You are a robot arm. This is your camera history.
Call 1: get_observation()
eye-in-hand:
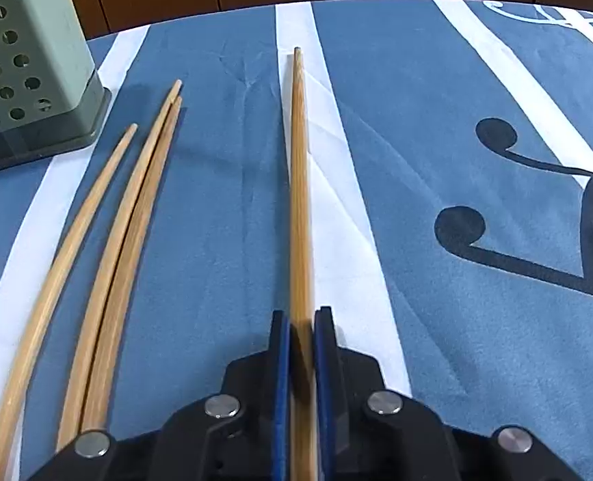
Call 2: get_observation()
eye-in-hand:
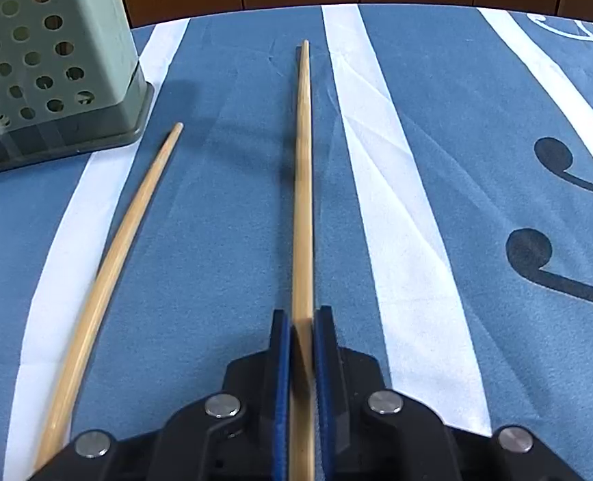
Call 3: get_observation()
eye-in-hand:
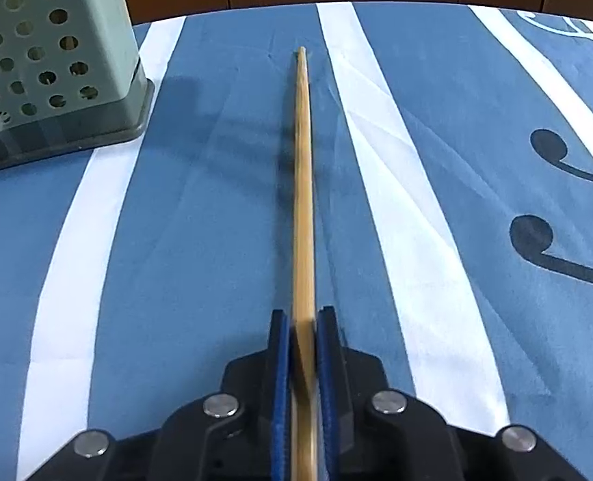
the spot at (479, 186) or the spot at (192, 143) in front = The spot at (479, 186).
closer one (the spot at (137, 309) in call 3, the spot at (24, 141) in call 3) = The spot at (137, 309) in call 3.
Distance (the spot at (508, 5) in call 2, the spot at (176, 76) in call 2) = 1477 millimeters.
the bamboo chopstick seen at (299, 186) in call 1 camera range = 166 millimeters.
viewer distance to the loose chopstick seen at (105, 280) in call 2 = 143 millimeters.
